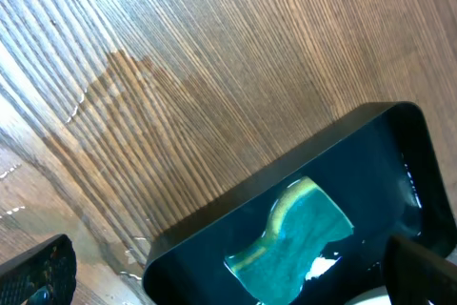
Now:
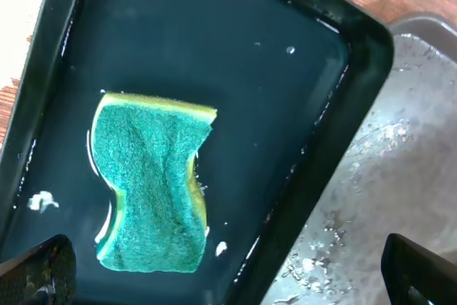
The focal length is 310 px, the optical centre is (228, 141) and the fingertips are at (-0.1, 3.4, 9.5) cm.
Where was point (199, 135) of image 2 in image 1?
[343, 234]
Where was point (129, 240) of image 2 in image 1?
[261, 269]
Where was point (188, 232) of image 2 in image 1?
[291, 284]
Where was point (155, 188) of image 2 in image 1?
[297, 246]
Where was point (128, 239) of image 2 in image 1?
[261, 268]
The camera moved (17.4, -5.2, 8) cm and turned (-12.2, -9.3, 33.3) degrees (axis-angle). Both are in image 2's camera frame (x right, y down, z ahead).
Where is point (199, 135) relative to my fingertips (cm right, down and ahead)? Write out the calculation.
Same point in image 1: (343, 234)
Lens distortion: small
Without the rotation = (343, 234) rotated by (12.2, 9.3, -33.3) degrees = (416, 76)
Disparity in x = 416 − 199 = 217 px
Pixels from centre = 416 − 228 = 188 px
Depth = (focal length × move right − pixels from centre × move ahead) / disparity = (310 × 17.4 − 188 × 8) / 217 = (5394 − 1504) / 217 = 3890 / 217 = 17.9 cm
Right of the camera = (x − centre x) × depth / focal length = (199 − 228) × 17.9 / 310 = -1.7 cm
Down from the camera = (y − centre y) × depth / focal length = (135 − 141) × 17.9 / 310 = -0.3 cm
From the fingertips = (right, down, depth) − fingertips = (-1.7, -0.3, 17.9) − (-0.1, 3.4, 9.5) = (-1.6, -3.7, 8.4) cm
If I closed now, would that point be between the fingertips? no
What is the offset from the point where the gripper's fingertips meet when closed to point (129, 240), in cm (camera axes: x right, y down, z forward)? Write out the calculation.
Same point in image 1: (261, 269)
Lens distortion: small
Without the rotation = (261, 269) rotated by (12.2, 9.3, -33.3) degrees = (354, 152)
Disparity in x = 354 − 129 = 225 px
Pixels from centre = 354 − 228 = 126 px
Depth = (focal length × move right − pixels from centre × move ahead) / disparity = (310 × 17.4 − 126 × 8) / 225 = (5394 − 1008) / 225 = 4386 / 225 = 19.5 cm
Right of the camera = (x − centre x) × depth / focal length = (129 − 228) × 19.5 / 310 = -6.2 cm
Down from the camera = (y − centre y) × depth / focal length = (240 − 141) × 19.5 / 310 = 6.2 cm
From the fingertips = (right, down, depth) − fingertips = (-6.2, 6.2, 19.5) − (-0.1, 3.4, 9.5) = (-6.1, 2.8, 10.0) cm
If I closed now, would that point be between the fingertips? no
